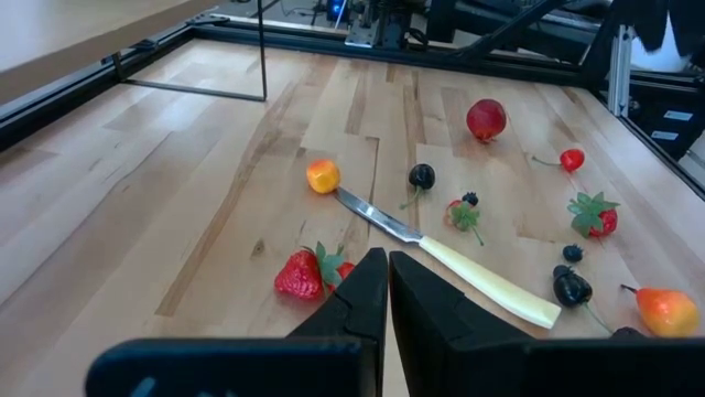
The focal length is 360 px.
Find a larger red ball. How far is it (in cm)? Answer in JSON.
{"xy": [485, 118], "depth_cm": 42.8}
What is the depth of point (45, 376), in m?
0.192
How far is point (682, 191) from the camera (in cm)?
40.0
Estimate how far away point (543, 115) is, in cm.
53.0
